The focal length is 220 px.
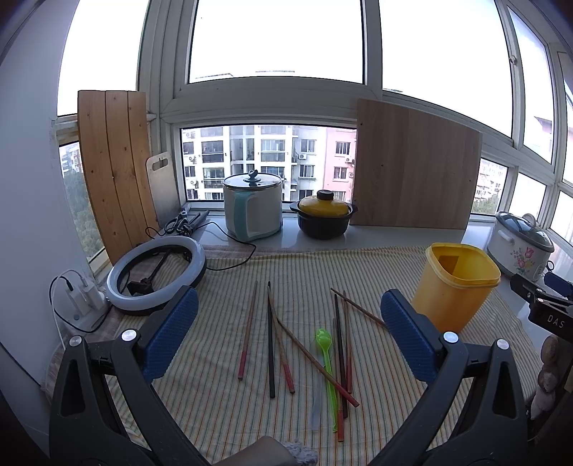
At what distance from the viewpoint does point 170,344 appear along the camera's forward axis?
2.92 inches

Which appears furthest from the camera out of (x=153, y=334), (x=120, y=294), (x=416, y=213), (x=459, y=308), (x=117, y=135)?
(x=416, y=213)

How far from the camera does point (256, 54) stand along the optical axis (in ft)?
1.802

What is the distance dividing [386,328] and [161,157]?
0.767m

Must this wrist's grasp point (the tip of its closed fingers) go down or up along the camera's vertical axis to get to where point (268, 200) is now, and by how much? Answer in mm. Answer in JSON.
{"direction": "up", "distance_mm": 102}

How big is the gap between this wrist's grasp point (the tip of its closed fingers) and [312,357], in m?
0.222

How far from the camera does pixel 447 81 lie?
574 millimetres

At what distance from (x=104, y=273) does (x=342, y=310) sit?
21.46 inches

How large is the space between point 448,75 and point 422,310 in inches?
36.10

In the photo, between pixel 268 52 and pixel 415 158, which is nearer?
pixel 268 52

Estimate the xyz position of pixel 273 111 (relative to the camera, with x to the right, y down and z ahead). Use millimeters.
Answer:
(-43, -349, 608)

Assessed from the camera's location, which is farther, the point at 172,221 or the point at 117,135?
the point at 172,221

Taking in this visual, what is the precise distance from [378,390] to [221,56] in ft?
3.013

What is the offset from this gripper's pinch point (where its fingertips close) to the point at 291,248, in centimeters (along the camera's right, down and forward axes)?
(1.1, 2.2, 44.2)

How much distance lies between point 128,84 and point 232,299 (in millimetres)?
723

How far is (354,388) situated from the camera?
0.780 feet

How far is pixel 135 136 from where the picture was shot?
47.0cm

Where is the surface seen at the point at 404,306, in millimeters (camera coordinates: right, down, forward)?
(53, 36, 85)

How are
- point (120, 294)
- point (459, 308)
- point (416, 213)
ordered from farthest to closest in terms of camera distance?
point (416, 213), point (120, 294), point (459, 308)

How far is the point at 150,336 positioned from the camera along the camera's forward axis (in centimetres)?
6.5

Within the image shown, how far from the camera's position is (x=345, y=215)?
1.948 feet

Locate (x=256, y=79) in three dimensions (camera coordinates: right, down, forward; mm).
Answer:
(-93, -451, 565)

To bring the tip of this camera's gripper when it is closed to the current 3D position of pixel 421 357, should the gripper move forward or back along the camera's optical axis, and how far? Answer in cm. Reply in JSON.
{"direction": "back", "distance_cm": 6.8}

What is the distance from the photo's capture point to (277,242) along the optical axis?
1.976 ft

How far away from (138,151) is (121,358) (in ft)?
2.068

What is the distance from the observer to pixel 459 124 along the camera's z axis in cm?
55.7

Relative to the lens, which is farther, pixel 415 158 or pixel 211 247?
pixel 415 158
